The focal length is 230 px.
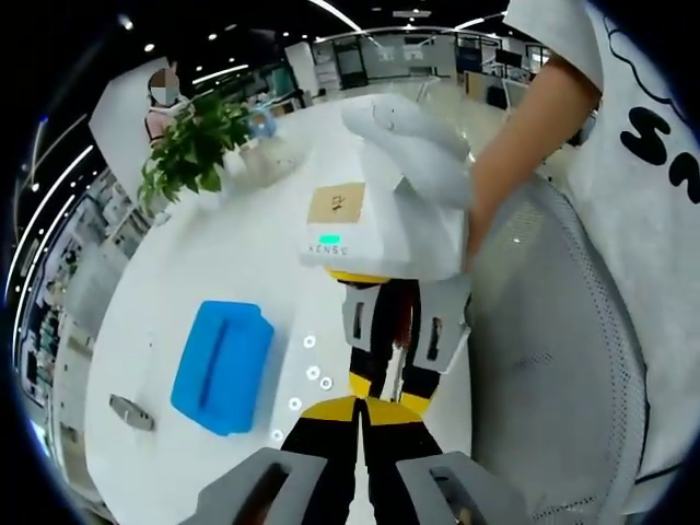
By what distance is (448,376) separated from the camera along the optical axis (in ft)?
0.746

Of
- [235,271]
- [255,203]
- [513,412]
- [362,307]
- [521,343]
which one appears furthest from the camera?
[255,203]

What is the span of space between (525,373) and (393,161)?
0.892 ft

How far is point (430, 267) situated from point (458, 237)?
0.019m

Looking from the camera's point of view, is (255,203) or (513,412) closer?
(513,412)

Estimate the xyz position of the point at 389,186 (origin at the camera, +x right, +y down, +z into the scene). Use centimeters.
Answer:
(0.9, -3.2, 7.0)

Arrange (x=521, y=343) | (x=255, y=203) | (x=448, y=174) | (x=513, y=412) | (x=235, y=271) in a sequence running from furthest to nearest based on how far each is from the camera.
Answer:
(x=255, y=203)
(x=235, y=271)
(x=521, y=343)
(x=513, y=412)
(x=448, y=174)

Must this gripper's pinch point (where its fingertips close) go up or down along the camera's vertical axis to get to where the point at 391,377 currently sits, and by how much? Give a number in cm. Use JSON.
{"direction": "down", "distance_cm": 4.6}

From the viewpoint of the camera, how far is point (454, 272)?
93 millimetres

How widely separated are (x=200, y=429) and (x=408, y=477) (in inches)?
13.76

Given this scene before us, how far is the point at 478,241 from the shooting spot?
14.6cm

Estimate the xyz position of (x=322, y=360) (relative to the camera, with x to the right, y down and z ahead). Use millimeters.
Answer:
(-49, 93, 266)

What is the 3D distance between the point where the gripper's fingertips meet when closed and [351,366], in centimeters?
5.4

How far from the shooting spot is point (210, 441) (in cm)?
21.6

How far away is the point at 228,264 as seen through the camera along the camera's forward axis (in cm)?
40.4

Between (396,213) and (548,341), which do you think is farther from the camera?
(548,341)

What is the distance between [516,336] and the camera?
0.233m

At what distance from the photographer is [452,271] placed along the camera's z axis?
3.62 inches

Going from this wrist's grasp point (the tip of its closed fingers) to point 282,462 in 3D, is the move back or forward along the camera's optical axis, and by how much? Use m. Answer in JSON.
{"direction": "back", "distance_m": 0.066}

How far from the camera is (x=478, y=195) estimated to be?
145 mm

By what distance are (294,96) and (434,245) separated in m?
2.028

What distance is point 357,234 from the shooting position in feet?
0.247

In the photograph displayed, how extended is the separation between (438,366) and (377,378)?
50mm

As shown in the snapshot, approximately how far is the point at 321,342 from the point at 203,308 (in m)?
0.189

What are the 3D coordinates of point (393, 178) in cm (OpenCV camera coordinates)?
(1.0, -3.4, 7.0)

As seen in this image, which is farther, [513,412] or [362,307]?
[513,412]

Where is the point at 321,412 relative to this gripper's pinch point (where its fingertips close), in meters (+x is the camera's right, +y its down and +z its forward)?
(-0.021, -0.006, -0.032)
